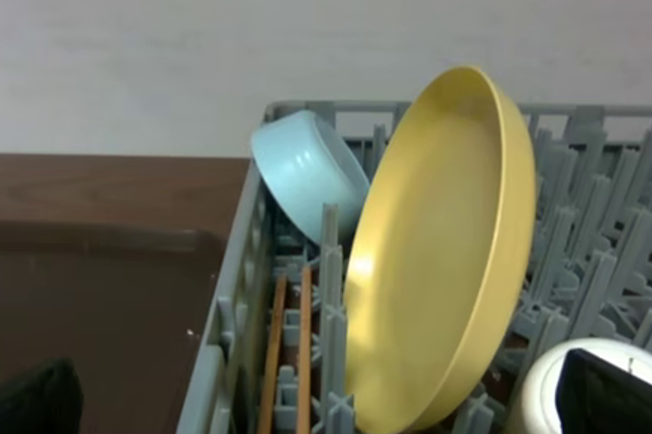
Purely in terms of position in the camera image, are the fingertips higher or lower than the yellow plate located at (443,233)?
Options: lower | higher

lower

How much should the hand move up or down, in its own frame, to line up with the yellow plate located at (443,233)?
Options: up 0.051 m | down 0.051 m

down 0.051 m

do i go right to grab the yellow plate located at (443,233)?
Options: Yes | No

Yes

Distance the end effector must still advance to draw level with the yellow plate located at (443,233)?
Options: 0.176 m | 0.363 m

0.176 m

